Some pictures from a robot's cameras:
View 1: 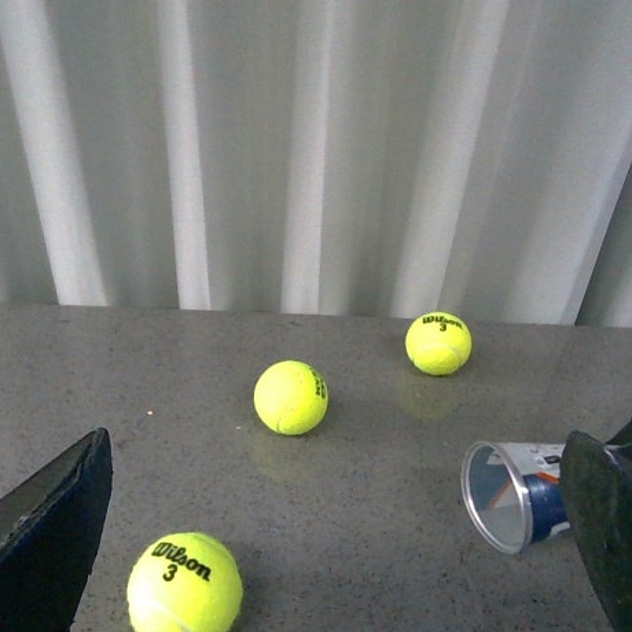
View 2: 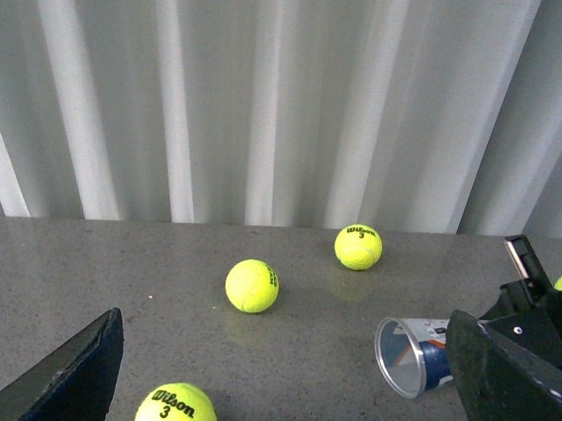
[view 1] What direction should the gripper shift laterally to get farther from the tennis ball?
right

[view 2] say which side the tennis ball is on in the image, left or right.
left

